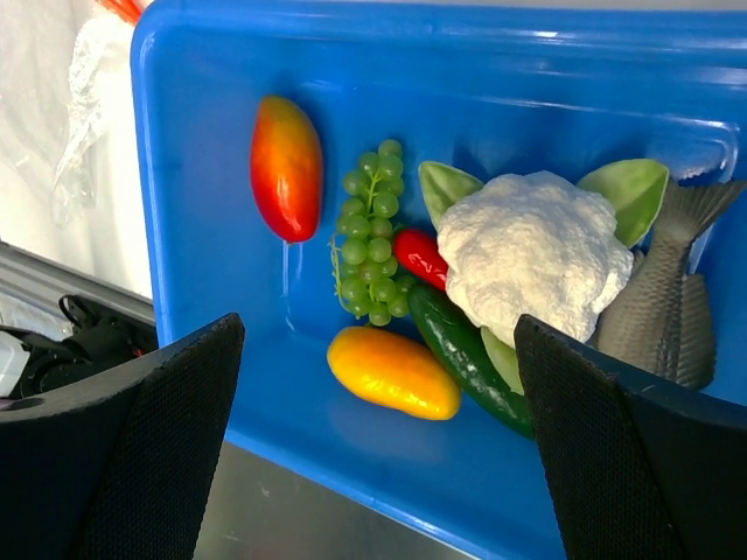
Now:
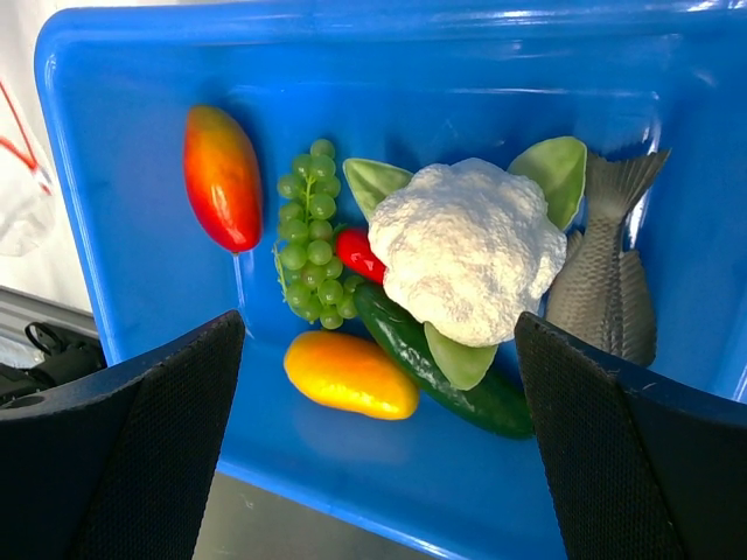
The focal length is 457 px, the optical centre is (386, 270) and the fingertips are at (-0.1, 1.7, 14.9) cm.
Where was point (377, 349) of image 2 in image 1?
[424, 349]
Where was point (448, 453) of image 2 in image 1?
[487, 456]
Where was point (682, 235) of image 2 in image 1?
out of view
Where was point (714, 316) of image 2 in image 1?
out of view
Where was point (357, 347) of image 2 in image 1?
[404, 345]
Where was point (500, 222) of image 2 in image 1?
[575, 235]
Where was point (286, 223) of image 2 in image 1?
[348, 218]
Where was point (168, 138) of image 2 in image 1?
[240, 125]
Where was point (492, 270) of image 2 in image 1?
[563, 282]
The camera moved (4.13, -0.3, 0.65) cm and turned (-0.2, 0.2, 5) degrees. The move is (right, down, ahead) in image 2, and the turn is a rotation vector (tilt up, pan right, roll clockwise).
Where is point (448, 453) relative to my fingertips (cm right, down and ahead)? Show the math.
Match in image 1: (487, 456)
Lens distortion: small
Corrected for the turn = (487, 456) rotated by (0.2, -0.2, -5) degrees = (501, 445)
Shift in x = 501 - 448 = 53 px
Pixels from centre = 501 - 386 = 115 px
Depth = (focal length * move right - pixels from centre * move ahead) / shift = (457 * 4.13 - 115 * 0.65) / 53 = (1887.41 - 74.75) / 53 = 1812.66 / 53 = 34.2 cm
Right of the camera: about 4.7 cm
Down from the camera: about 13.9 cm
Offset = (right, down, depth) - fingertips = (4.7, 13.9, 34.2) - (-0.1, 1.7, 14.9) = (4.8, 12.2, 19.3) cm
Between the fingers? no
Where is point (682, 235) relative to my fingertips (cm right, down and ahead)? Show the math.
Match in image 1: out of view, so can't triangulate
Estimated depth: about 24.5 cm
Right of the camera = (x - centre x) * depth / focal length = (682 - 386) * 24.5 / 457 = 15.9 cm
Down from the camera = (y - centre y) * depth / focal length = (235 - 270) * 24.5 / 457 = -1.9 cm
Offset = (right, down, depth) - fingertips = (15.9, -1.9, 24.5) - (-0.1, 1.7, 14.9) = (16.0, -3.6, 9.6) cm
Between the fingers? no
